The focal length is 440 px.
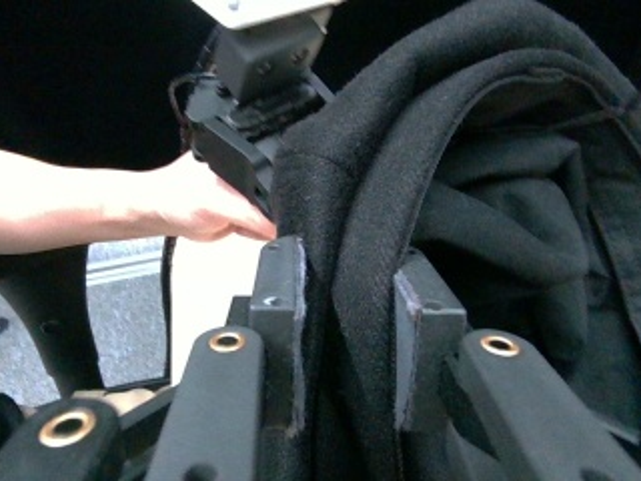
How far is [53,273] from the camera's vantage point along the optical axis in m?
0.44

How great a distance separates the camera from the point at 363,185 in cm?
9.0

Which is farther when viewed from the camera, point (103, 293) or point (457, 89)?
point (103, 293)

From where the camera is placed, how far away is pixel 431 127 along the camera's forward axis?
9.0cm

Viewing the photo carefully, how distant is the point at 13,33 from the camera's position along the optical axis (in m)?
0.48

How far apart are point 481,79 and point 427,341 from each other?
62 mm

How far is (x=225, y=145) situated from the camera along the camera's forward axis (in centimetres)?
20.1

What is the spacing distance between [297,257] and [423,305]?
0.088 feet

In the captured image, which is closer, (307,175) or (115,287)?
(307,175)

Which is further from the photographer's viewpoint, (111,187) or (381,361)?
(111,187)

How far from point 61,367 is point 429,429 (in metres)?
0.58

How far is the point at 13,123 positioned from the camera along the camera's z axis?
530 millimetres

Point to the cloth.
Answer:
(513, 201)

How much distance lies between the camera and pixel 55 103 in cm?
53.9

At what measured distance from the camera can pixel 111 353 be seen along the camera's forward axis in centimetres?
114.3

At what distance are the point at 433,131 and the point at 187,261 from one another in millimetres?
372

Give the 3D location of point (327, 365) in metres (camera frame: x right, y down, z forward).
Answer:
(0.001, 0.025, 0.087)

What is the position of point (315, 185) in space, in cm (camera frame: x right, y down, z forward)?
(-0.1, -1.1, 8.9)
